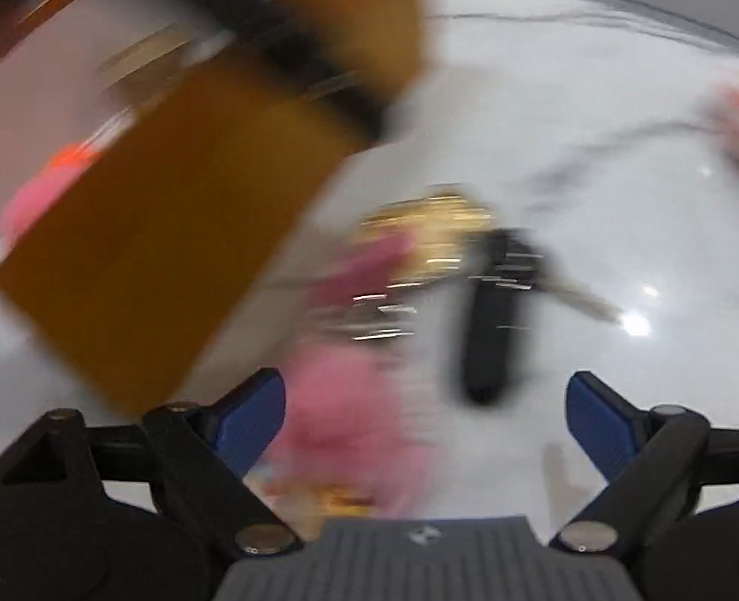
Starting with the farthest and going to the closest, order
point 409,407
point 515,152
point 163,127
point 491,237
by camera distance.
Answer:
point 515,152 → point 491,237 → point 409,407 → point 163,127

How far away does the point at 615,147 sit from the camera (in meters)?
0.288

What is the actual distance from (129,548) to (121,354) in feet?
0.572

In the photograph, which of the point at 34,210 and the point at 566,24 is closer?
the point at 34,210

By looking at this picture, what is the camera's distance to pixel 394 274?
0.834 ft

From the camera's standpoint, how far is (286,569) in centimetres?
5.4

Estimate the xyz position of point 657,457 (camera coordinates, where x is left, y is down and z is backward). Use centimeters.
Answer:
(-4.3, 2.5, -7.4)

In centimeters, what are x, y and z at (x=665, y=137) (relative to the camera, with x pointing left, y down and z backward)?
(-17.7, -9.6, -28.6)

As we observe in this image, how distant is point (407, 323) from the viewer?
0.826ft

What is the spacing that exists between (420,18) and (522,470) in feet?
0.895

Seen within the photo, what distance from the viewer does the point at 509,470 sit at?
20.7 cm

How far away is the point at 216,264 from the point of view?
247 mm

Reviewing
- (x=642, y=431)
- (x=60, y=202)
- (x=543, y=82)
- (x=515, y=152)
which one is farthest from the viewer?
(x=543, y=82)

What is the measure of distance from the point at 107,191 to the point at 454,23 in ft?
1.040

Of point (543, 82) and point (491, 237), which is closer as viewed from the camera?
point (491, 237)

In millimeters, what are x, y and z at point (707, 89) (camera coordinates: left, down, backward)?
(-229, -141, -305)

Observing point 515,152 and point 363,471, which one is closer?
point 363,471

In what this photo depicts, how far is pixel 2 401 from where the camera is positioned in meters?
0.271

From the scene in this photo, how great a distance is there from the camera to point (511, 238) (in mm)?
249

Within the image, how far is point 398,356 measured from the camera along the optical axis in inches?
9.59

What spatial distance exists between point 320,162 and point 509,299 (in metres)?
0.128

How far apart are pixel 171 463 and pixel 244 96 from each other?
0.180 metres

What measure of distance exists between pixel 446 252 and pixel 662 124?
0.555 ft
